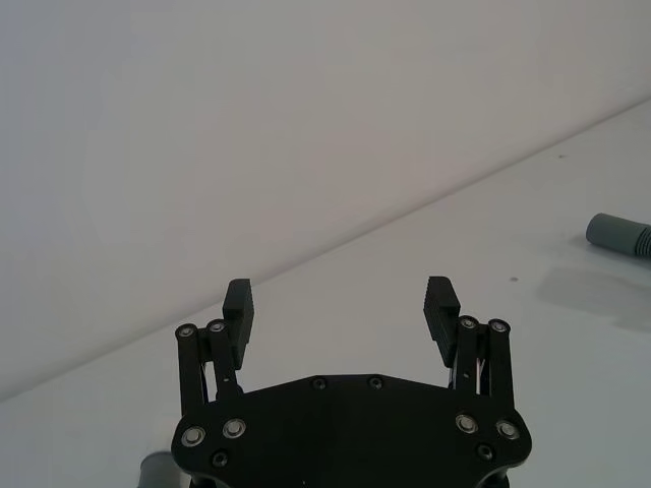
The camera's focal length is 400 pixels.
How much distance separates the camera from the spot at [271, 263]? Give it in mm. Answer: Looks like 436mm.
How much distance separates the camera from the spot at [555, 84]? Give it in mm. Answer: Looks like 500mm.
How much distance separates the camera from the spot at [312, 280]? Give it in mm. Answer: Looks like 416mm.
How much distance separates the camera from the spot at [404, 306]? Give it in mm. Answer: Looks like 348mm.
